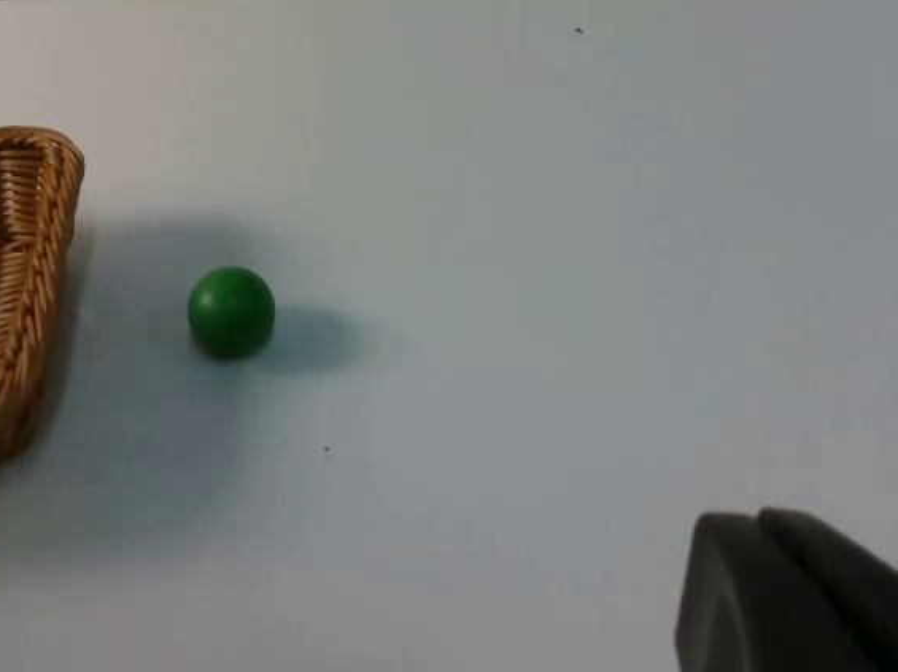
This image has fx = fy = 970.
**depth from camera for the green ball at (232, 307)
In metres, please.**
Roughly 0.470 metres.

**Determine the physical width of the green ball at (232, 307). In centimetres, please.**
The green ball at (232, 307): about 4.2 centimetres.

